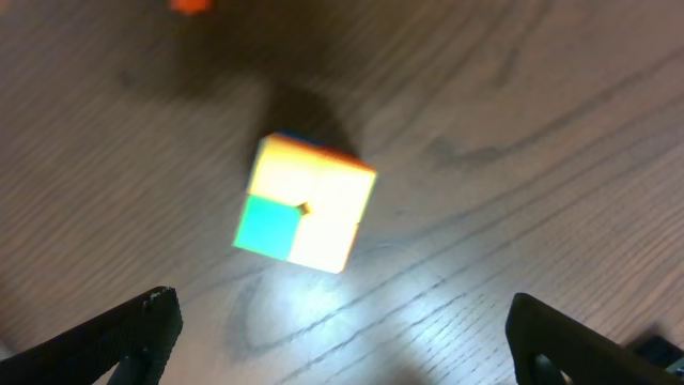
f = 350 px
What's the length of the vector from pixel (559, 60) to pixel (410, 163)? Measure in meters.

Approx. 0.10 m.

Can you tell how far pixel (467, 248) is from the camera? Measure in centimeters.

Approx. 21 cm.

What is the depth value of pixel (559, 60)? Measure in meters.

Approx. 0.19 m.

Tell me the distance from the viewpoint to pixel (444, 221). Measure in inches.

Approx. 8 in.

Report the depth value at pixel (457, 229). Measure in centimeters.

Approx. 21 cm.

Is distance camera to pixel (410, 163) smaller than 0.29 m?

Yes.

